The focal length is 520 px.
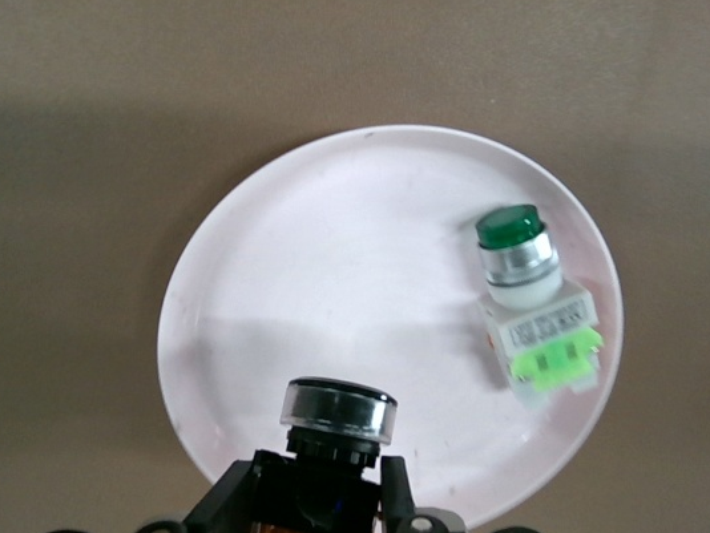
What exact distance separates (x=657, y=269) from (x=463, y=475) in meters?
0.126

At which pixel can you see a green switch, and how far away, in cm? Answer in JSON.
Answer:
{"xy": [531, 306], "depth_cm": 18.8}

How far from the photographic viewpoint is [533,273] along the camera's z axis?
184 mm

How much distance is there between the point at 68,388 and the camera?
8.24 inches

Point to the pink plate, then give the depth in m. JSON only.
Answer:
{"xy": [318, 273], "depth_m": 0.201}

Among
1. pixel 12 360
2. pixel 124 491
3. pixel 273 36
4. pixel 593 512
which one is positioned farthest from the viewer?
pixel 593 512

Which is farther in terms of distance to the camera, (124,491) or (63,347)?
(124,491)

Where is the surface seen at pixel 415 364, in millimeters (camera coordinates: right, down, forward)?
(26, 42, 219)

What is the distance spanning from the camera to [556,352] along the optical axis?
0.631 ft

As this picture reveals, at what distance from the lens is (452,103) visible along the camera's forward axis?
0.190m

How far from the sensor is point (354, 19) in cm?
17.9

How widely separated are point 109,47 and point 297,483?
153 millimetres

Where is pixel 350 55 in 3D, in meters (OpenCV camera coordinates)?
(-0.002, -0.073, 0.182)

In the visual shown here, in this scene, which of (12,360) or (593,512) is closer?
(12,360)

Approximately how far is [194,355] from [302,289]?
0.050 meters

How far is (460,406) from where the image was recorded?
228 mm

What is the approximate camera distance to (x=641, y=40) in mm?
190

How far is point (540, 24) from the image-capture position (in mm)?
185

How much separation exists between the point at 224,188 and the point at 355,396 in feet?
0.309
